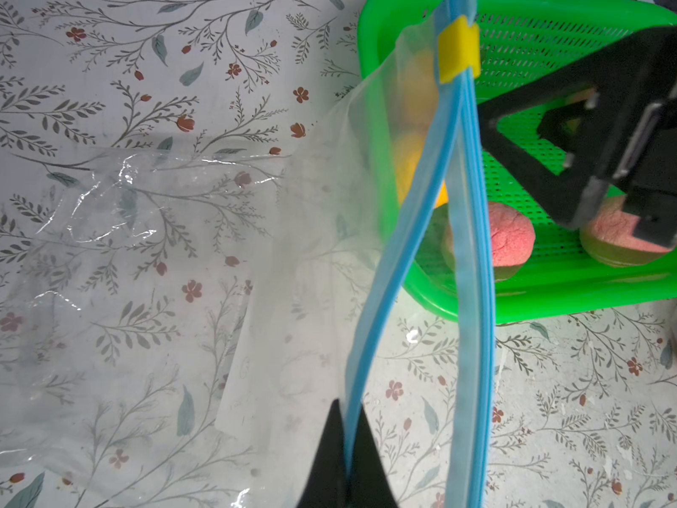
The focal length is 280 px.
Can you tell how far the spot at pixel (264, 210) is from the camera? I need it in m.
~0.272 meters.
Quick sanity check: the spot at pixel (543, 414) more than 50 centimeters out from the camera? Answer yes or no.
No.
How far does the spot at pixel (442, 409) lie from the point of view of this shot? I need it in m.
~0.262 meters.
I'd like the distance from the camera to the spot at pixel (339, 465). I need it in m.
~0.068 meters.
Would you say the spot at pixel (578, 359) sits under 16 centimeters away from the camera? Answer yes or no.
No.
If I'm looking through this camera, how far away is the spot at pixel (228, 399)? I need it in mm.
~239 millimeters.
